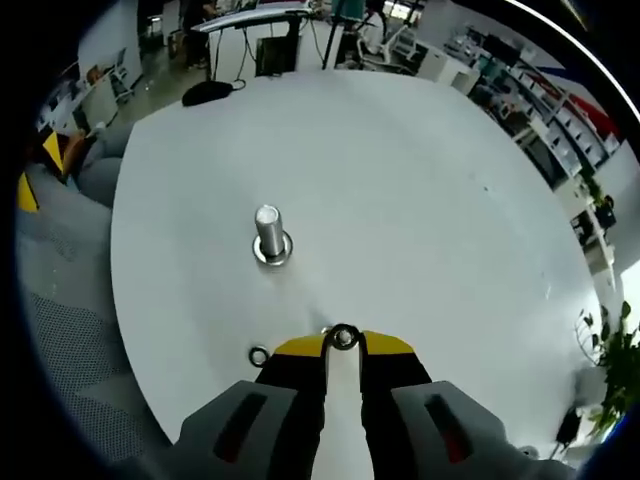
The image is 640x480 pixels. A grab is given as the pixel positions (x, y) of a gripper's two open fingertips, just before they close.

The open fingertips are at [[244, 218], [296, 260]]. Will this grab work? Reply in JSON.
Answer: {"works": true}

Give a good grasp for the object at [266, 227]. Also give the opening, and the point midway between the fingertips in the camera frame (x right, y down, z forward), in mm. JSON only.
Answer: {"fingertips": [[239, 232], [304, 238]], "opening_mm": 54, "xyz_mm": [-51, -4, 164]}

